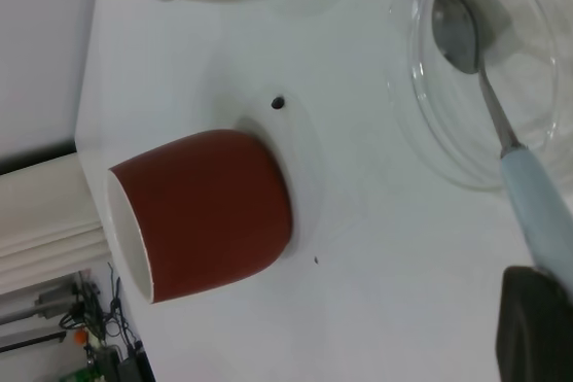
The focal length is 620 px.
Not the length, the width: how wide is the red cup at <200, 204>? 11.0 cm.
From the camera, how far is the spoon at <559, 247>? 12.3 cm.
